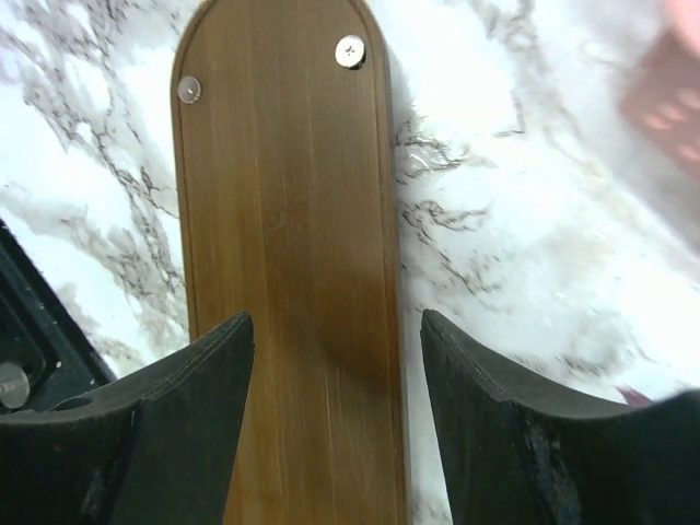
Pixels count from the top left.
Checking: how far is the spot at (x=246, y=117) from my camera right now?
18.4cm.

Checking: how far is the spot at (x=684, y=232) from my camera right now?
16.0cm.

Which one's further back, the spot at (x=289, y=335) or the spot at (x=136, y=254)?
The spot at (x=136, y=254).

